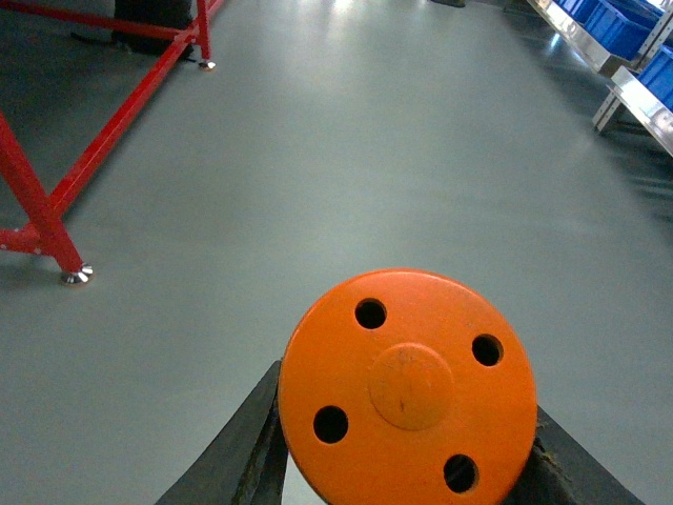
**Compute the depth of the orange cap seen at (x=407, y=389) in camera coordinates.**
7.0 centimeters.

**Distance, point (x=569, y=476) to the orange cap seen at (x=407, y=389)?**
2.7 centimeters.

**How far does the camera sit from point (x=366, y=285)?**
7.7 centimeters.

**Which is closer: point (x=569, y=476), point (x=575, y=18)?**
Point (x=569, y=476).

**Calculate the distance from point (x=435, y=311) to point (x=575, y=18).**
330.0 centimeters.

